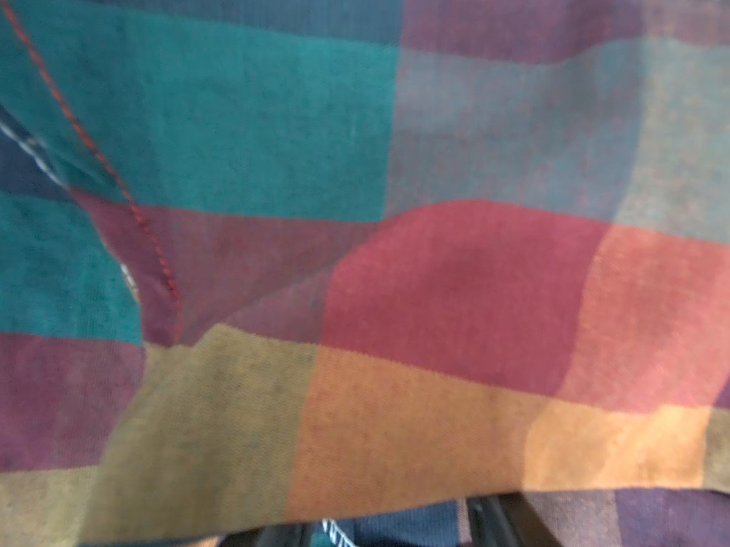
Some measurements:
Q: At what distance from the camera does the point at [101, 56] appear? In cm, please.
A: About 7.3 centimeters
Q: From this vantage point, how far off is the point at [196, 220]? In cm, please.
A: About 8.6 centimeters
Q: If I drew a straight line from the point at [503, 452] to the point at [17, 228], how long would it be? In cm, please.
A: About 13.2 centimeters
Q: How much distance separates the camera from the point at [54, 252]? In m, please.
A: About 0.091 meters
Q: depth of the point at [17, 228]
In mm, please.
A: About 89 millimeters
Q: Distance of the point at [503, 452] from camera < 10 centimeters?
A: Yep
